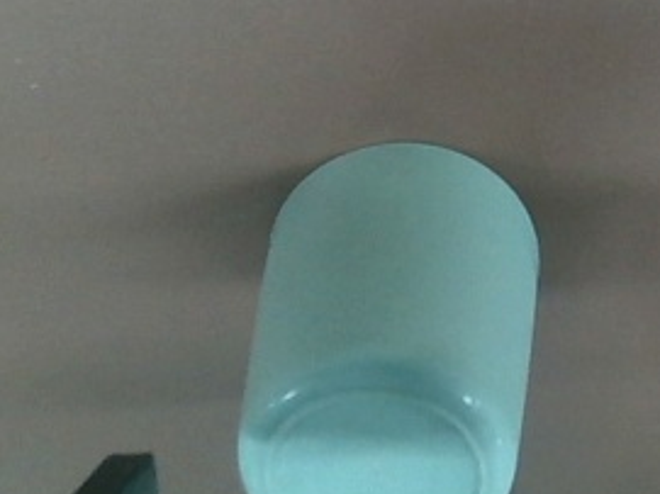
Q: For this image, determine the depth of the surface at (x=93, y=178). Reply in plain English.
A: From the viewpoint of this photo, the surface at (x=93, y=178) is 0.266 meters away.
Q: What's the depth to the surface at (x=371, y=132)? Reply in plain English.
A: Relative to the camera, the surface at (x=371, y=132) sits at a depth of 0.249 meters.
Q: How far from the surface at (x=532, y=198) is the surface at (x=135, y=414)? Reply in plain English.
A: The surface at (x=135, y=414) and the surface at (x=532, y=198) are 0.137 meters apart.
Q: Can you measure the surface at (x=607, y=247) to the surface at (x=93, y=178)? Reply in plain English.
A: Measured point to point, the surface at (x=607, y=247) and the surface at (x=93, y=178) are 0.140 meters apart.
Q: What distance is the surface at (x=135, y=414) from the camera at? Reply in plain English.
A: The distance from the camera to the surface at (x=135, y=414) is 0.304 meters.
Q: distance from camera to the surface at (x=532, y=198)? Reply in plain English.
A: The distance between the camera and the surface at (x=532, y=198) comes out to 0.252 meters.
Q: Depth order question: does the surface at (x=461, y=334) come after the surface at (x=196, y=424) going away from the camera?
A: No.
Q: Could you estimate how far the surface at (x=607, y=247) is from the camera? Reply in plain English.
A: The surface at (x=607, y=247) has a depth from the camera of 0.256 meters.
